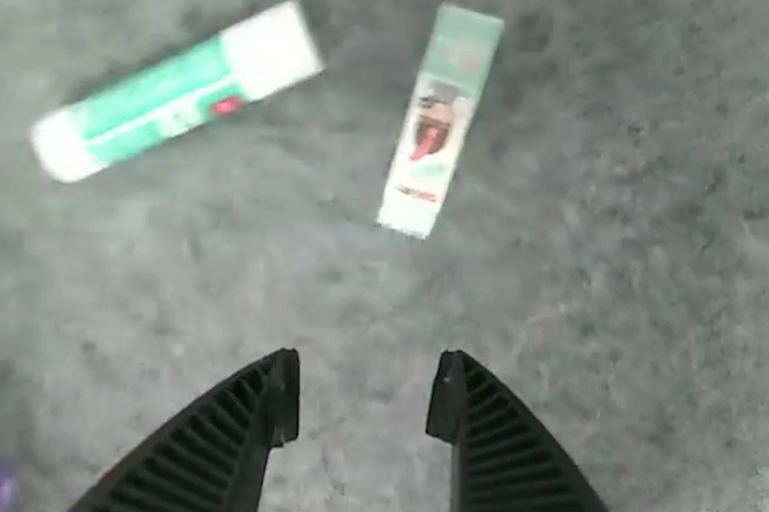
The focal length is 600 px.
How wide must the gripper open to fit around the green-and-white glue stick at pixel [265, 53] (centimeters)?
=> 2.0cm
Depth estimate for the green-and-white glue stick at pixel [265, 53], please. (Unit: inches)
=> 6.6in
